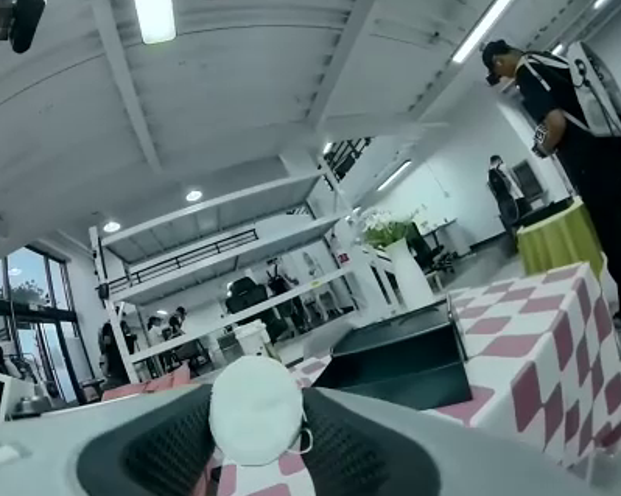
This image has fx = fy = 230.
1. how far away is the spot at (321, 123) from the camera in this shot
2.783 metres
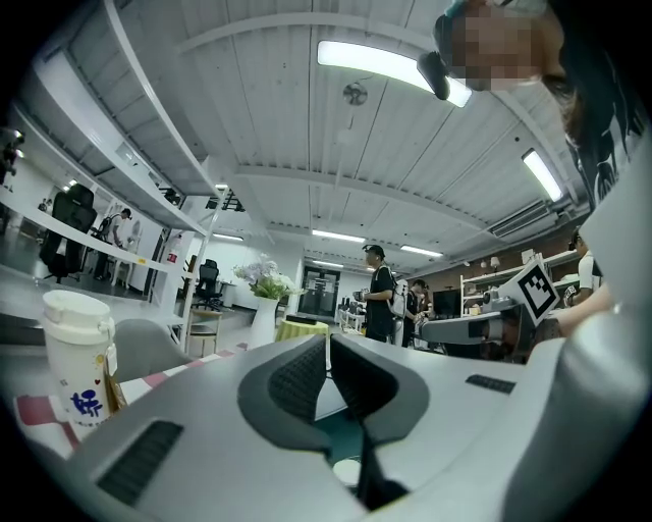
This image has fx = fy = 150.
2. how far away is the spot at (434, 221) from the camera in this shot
2.822 metres
